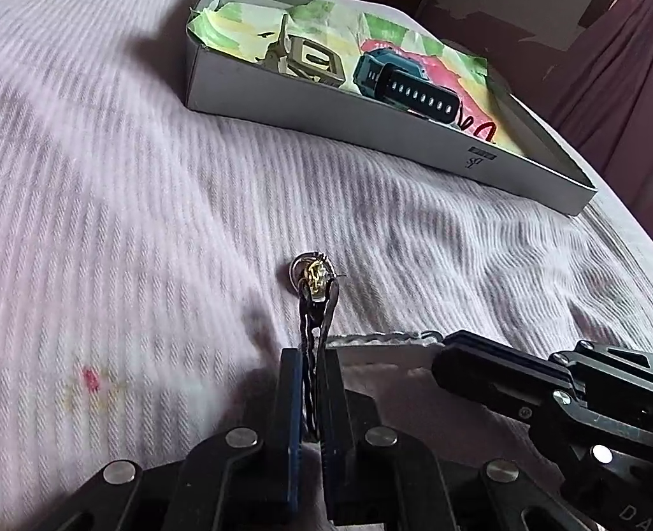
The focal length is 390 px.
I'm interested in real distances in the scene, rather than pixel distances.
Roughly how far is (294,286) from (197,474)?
0.093 meters

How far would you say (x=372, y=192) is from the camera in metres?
0.196

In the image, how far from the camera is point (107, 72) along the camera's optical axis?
14.2 cm

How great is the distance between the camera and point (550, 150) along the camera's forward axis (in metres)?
0.348

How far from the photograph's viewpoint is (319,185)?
19.0cm

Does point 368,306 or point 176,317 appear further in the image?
point 368,306

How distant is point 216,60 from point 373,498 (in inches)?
7.19

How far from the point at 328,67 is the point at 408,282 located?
138 mm

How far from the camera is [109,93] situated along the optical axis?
5.36 inches

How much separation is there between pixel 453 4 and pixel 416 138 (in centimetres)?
168.1

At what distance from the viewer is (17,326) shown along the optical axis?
6.8 cm

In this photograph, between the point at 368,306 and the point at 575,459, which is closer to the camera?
the point at 575,459

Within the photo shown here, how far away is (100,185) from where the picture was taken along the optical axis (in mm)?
109

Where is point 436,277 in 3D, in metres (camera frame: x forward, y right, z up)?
(0.188, 0.054, -0.006)

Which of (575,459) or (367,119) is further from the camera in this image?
(367,119)

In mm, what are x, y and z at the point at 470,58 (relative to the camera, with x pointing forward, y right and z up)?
(424, 185, 260)

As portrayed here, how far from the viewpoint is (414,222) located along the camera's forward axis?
0.662ft

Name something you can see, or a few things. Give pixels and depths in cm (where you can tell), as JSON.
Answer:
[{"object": "big bed", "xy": [27, 175], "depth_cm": 9.1}, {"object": "thin silver chain", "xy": [378, 339]}, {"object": "dark chain necklace", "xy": [314, 328]}, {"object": "long grey box", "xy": [314, 118], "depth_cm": 19.6}]
